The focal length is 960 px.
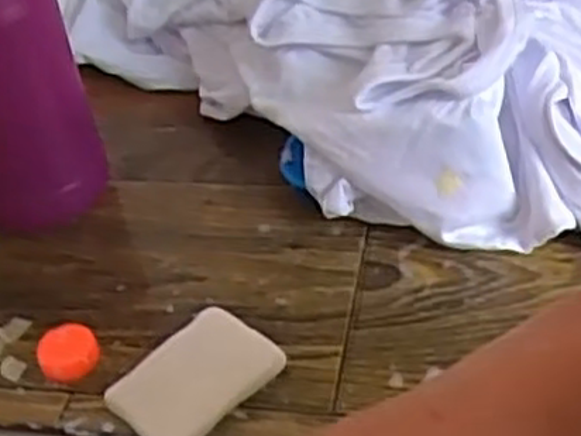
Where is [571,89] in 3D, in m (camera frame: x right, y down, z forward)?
(0.166, -0.076, 0.555)

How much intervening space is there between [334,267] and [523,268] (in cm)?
11.0

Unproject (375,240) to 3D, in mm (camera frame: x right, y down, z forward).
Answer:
(51, 14, 578)

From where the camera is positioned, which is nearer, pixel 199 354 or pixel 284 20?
pixel 199 354

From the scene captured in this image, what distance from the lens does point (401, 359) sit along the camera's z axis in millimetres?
511

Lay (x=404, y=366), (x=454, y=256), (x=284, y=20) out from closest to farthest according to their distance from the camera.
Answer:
1. (x=404, y=366)
2. (x=454, y=256)
3. (x=284, y=20)

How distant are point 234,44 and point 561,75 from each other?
0.233 m

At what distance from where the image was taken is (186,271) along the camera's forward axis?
575 mm

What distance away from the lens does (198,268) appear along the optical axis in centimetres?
57.6

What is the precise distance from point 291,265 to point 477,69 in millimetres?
158

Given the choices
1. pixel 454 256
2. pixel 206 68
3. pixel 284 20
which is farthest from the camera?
pixel 206 68

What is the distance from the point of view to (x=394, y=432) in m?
0.283

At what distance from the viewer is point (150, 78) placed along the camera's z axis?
0.738 metres

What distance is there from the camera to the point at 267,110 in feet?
1.987

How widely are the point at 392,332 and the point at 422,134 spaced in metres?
0.111

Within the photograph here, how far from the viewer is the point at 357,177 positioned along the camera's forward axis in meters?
0.559

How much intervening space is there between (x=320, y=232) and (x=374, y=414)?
0.305 metres

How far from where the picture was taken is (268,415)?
1.620ft

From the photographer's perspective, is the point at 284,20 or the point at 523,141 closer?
the point at 523,141

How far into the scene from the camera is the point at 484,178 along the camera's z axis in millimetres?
547

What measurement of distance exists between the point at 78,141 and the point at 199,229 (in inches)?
3.62

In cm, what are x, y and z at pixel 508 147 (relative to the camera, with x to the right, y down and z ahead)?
(12.8, -4.1, 55.8)

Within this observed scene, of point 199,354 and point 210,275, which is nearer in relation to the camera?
point 199,354
